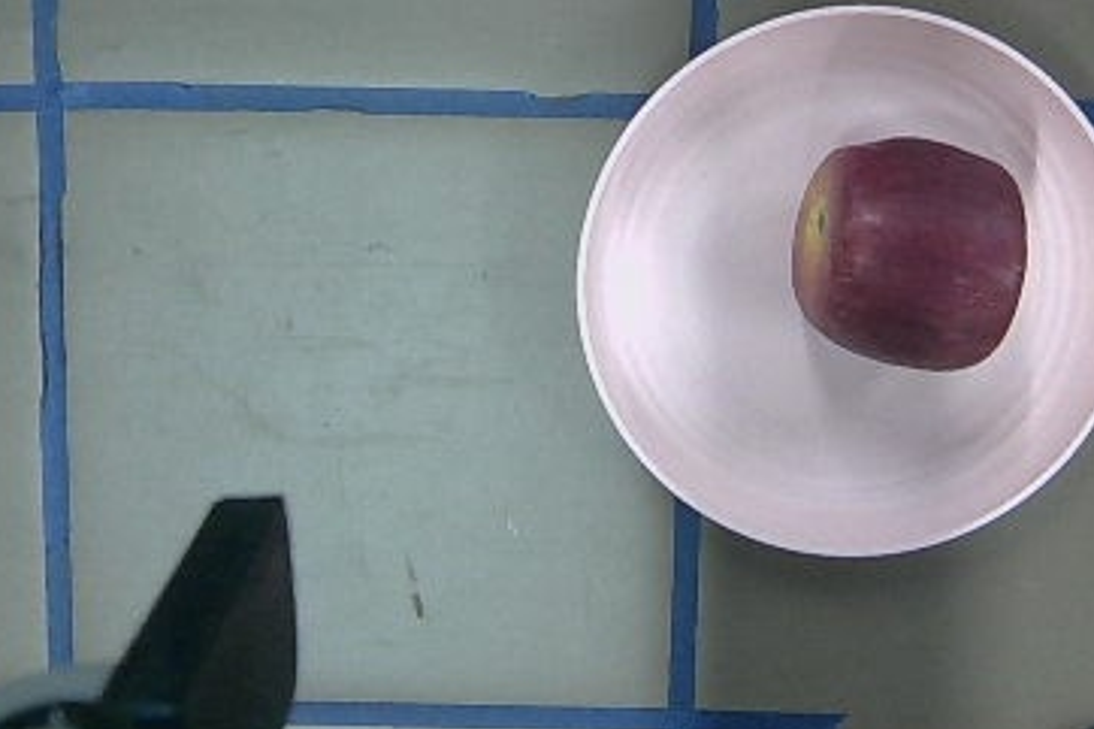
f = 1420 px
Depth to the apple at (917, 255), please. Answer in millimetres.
From where the picture was taken, the apple at (917, 255) is about 437 mm away.
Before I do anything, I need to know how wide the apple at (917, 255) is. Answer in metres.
The apple at (917, 255) has a width of 0.078 m.
